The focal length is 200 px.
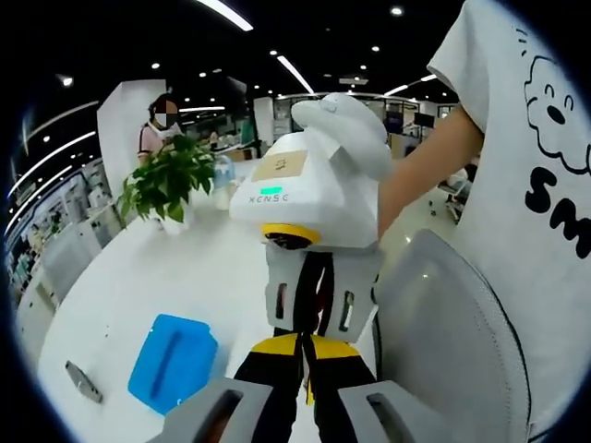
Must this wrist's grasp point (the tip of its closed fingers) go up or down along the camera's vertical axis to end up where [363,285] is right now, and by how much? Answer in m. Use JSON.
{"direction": "up", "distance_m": 0.030}

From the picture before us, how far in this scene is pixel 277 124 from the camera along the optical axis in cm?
512.6

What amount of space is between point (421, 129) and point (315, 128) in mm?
5789

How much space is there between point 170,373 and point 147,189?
1.655 feet

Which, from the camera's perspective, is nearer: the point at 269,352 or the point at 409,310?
the point at 269,352

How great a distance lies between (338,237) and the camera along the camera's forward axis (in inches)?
3.41

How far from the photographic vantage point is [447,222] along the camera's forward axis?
1.939 metres

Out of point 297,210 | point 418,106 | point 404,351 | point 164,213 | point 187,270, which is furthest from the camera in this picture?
point 418,106

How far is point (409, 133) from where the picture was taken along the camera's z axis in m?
4.466

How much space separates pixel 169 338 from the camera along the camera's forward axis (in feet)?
0.868

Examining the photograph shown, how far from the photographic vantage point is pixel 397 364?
22.1 cm

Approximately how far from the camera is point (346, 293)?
0.118 m

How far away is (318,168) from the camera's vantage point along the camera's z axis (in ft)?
0.229

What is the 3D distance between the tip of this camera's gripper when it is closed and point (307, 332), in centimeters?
2.3

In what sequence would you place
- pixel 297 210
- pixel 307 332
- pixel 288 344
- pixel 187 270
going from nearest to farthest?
pixel 297 210 → pixel 288 344 → pixel 307 332 → pixel 187 270

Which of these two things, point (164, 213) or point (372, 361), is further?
point (164, 213)

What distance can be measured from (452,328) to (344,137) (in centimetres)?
24.8

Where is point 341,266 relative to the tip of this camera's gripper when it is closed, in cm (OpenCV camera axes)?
(1.8, -4.2, 0.4)

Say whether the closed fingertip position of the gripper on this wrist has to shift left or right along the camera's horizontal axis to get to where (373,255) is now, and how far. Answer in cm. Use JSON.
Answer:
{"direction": "right", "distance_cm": 3.8}

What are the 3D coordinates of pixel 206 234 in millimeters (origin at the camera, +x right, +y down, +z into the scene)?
(-323, -17, 572)

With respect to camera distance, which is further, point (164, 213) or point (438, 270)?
point (164, 213)

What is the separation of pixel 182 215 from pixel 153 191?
0.126m

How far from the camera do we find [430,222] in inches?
77.59

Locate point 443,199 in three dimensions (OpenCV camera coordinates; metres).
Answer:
(2.179, -0.642, 2.492)

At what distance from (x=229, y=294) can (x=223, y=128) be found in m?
5.678

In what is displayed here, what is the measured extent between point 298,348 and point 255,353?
0.023 meters

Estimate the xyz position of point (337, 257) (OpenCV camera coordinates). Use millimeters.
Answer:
(19, 11, 120)
